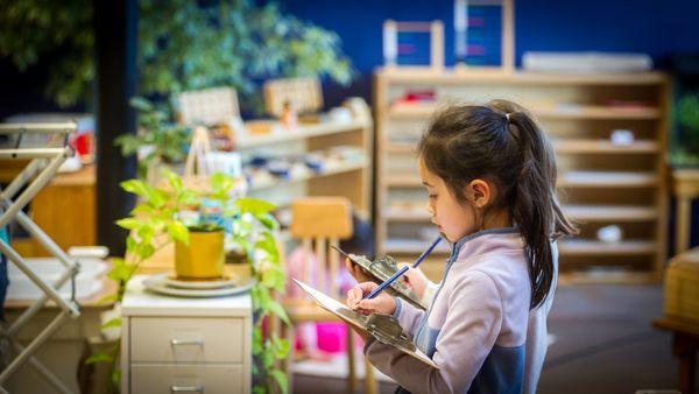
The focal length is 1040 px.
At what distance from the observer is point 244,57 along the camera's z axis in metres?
7.44

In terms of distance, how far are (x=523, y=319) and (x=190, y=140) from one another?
105 inches

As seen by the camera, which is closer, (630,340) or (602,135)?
(630,340)

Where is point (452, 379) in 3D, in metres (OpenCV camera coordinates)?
(0.19, 0.34, 1.96)

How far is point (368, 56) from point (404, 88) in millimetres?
379

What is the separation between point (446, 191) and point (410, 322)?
12.5 inches

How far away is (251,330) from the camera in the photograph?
115 inches

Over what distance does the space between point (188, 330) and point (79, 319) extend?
78 cm

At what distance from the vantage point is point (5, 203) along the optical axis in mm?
2828

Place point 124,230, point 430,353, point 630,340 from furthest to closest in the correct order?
1. point 630,340
2. point 124,230
3. point 430,353

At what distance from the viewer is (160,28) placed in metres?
6.71

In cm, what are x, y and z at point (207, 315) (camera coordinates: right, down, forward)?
(-39, 33, 290)

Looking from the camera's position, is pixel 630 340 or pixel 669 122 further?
pixel 669 122

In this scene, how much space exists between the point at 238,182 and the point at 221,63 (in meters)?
3.41

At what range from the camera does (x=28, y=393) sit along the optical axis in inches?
135

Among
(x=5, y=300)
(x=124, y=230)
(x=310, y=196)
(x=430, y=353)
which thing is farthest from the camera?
(x=310, y=196)

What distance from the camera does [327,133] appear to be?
7.58 m

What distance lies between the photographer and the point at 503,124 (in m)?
2.06

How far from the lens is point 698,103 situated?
8.12 metres

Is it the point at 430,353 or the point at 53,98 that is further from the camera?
the point at 53,98

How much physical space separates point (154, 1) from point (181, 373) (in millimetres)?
4315

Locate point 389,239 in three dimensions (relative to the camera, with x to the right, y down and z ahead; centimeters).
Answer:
(32, 34, 830)

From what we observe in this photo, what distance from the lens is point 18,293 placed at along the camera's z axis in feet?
11.3
